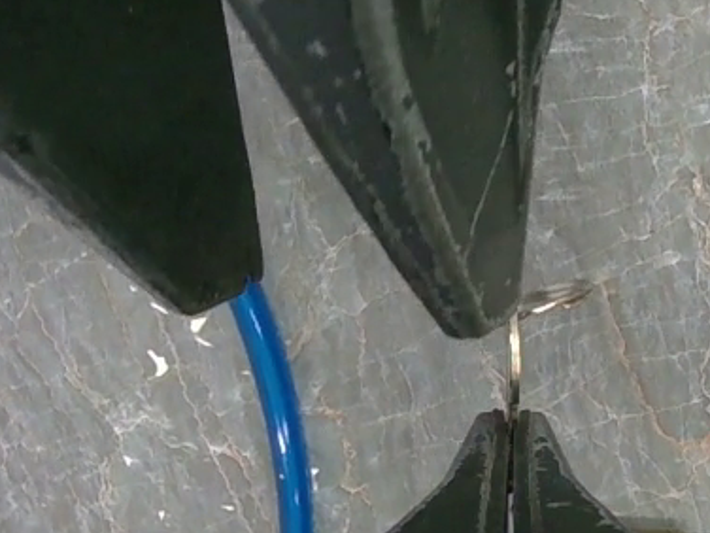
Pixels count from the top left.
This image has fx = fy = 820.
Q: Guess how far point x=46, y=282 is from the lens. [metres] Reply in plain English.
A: I'd say 0.359 metres.
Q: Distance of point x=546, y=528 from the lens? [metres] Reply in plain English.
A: Estimated at 0.087 metres.
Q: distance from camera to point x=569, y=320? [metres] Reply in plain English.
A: Estimated at 0.272 metres.
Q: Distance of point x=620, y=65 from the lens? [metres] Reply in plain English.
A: 0.254 metres, roughly.
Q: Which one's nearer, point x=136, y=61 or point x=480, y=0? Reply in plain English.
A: Point x=480, y=0 is closer to the camera.
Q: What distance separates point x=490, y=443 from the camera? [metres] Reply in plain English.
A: Point x=490, y=443 sits about 0.119 metres away.
